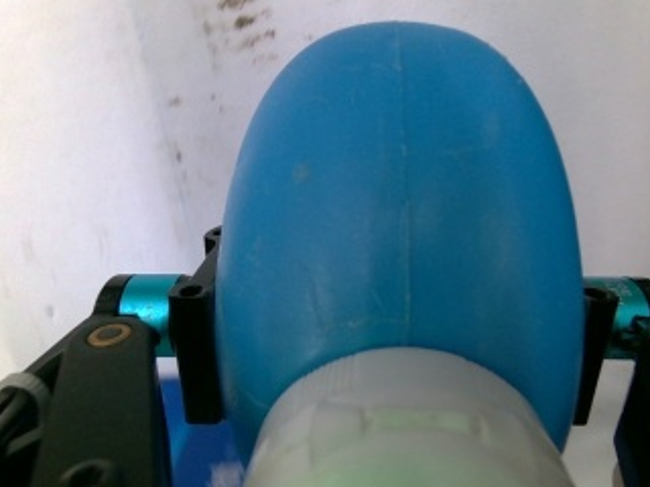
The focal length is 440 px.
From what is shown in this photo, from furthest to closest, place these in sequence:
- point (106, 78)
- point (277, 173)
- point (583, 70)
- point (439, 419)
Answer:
point (106, 78) → point (583, 70) → point (277, 173) → point (439, 419)

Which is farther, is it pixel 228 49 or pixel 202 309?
pixel 228 49

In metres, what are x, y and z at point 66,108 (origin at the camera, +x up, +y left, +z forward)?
(0.081, 0.156, 0.267)

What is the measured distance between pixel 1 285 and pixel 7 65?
0.480 ft

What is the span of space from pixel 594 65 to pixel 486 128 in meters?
0.22

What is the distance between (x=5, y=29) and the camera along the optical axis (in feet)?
0.84

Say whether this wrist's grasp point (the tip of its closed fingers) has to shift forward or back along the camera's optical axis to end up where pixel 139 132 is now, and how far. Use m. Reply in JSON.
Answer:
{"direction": "forward", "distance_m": 0.155}

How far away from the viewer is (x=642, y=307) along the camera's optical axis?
0.09 metres

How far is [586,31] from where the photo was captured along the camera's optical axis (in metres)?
0.23

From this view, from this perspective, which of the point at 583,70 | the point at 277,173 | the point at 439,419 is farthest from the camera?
the point at 583,70

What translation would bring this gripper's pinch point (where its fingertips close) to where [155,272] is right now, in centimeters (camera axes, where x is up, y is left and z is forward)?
(-1.2, 12.4, 18.2)

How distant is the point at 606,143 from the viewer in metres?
0.25

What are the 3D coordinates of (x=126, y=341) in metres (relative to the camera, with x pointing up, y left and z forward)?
(-0.016, 0.033, 0.073)

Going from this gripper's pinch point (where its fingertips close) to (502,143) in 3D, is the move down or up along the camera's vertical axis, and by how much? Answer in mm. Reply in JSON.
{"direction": "up", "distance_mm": 24}

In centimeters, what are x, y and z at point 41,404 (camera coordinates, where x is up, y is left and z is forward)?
(-2.6, 4.5, 7.1)

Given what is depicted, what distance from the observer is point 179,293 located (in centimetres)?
8.5

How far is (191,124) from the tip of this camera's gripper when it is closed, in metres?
0.19

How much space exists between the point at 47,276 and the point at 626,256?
0.38 m

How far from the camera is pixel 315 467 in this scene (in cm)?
4.9

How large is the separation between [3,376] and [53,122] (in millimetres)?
200

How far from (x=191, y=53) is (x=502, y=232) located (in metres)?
0.24

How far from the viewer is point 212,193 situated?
276 mm

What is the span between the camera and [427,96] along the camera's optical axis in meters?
0.07

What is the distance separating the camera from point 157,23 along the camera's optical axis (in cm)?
24.9

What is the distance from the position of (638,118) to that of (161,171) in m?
0.28

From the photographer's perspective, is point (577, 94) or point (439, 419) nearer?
point (439, 419)
